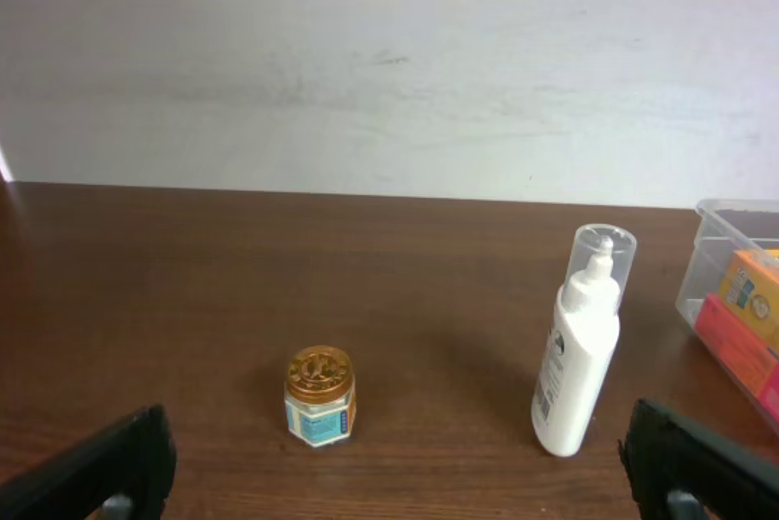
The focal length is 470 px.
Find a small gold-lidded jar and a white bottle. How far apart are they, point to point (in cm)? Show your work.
Small gold-lidded jar: at (320, 402), depth ≈ 26.6 cm
White bottle: at (586, 325), depth ≈ 23.9 cm
Gap in the image plane ≈ 14.8 cm
Depth gap = 26.6 − 23.9 = 2.7 cm
Distance = √(gap in the image plane² + depth gap²) = √(14.8² + 2.7²) = 15.0 cm
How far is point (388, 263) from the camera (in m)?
0.48
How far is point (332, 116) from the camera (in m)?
0.59
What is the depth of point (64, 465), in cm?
6.7
